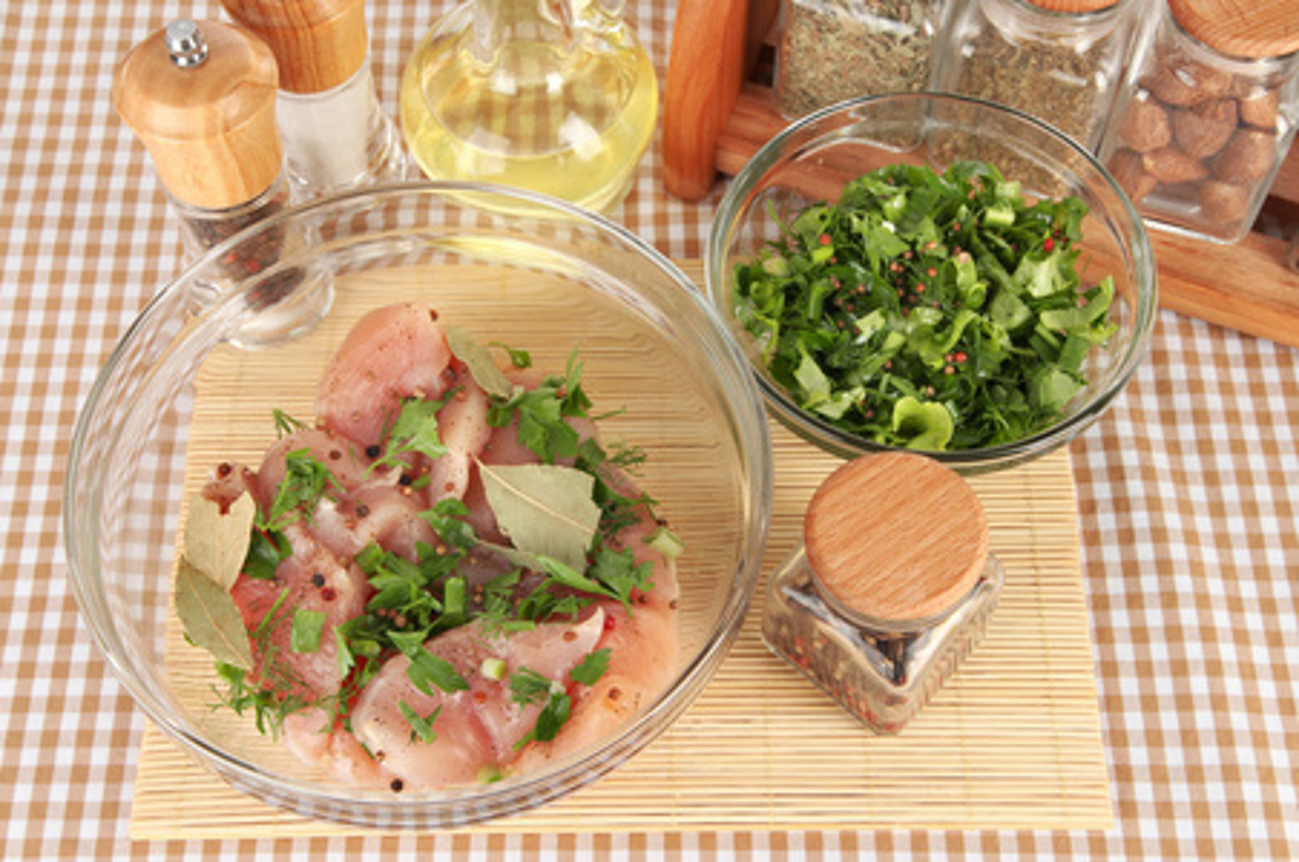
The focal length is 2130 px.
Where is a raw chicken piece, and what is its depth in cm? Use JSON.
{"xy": [625, 647], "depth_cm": 77.8}
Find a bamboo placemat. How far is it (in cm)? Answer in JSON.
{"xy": [794, 731], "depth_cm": 84.0}
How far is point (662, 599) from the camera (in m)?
0.804
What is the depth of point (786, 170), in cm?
92.5
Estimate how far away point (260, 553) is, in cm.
79.7
